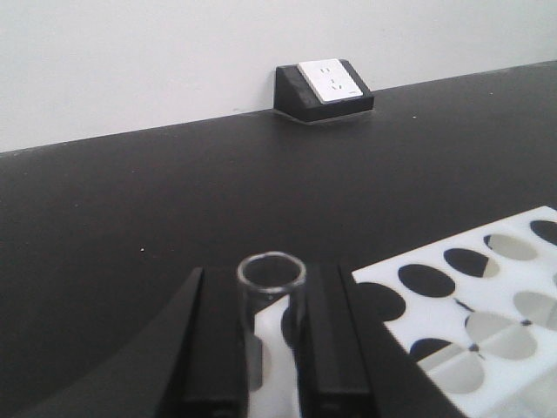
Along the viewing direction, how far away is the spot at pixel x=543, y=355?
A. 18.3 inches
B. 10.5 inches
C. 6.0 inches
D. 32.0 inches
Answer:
C
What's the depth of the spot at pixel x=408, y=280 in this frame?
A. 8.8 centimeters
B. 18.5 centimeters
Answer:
B
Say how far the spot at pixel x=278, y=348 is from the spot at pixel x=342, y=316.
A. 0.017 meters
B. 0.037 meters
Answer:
A
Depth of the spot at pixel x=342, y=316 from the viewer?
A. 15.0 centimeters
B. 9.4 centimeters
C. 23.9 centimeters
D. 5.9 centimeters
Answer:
B
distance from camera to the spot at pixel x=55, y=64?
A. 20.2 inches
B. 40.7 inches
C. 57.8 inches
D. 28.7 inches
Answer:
A
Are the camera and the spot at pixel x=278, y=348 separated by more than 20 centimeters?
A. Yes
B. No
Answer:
B
